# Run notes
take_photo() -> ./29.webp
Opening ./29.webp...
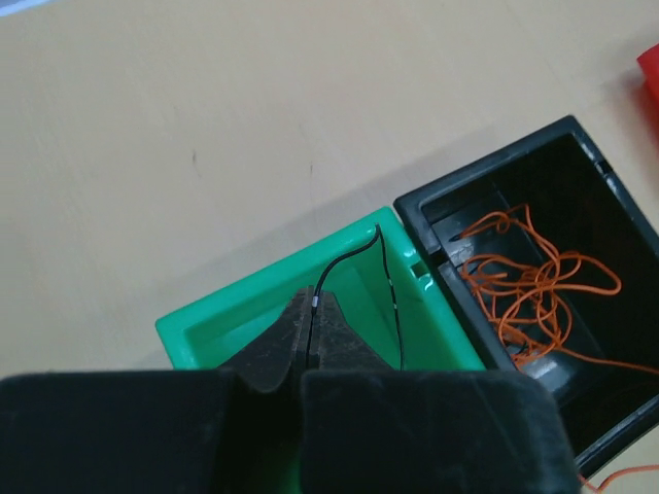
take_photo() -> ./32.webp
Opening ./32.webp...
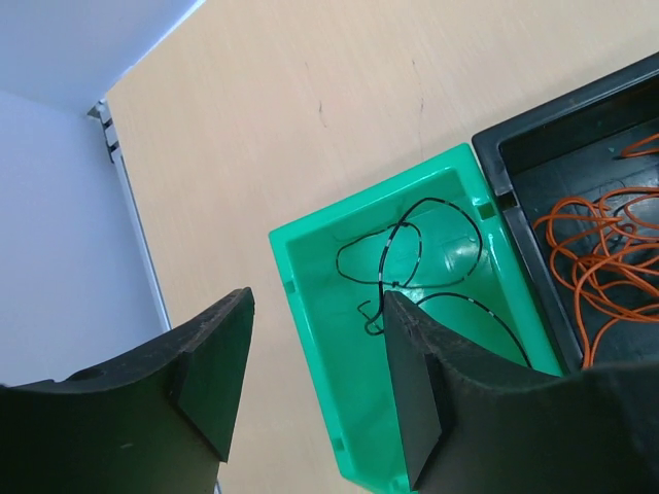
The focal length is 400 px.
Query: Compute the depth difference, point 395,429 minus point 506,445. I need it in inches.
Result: 8.1 inches
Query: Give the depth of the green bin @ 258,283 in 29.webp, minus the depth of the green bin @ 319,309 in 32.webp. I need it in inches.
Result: -2.5 inches
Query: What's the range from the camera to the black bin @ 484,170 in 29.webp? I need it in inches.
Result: 8.0 inches
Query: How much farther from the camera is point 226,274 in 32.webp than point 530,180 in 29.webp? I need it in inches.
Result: 3.8 inches
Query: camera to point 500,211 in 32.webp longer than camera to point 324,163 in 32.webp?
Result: No
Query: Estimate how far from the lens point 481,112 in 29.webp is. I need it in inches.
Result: 12.0 inches
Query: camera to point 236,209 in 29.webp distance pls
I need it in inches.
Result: 10.5 inches
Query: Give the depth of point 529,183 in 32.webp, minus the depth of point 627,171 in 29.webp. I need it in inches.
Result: -2.6 inches
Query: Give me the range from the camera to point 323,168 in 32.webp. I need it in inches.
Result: 12.2 inches
